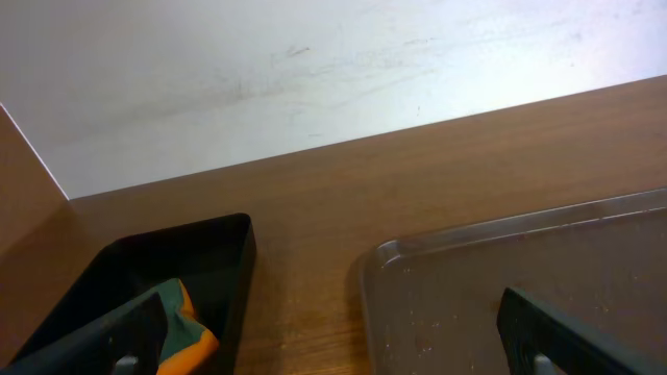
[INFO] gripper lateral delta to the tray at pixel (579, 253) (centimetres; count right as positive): 22.0
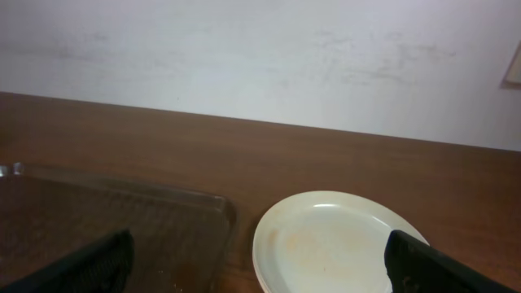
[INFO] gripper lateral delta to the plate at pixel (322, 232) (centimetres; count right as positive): 7.8
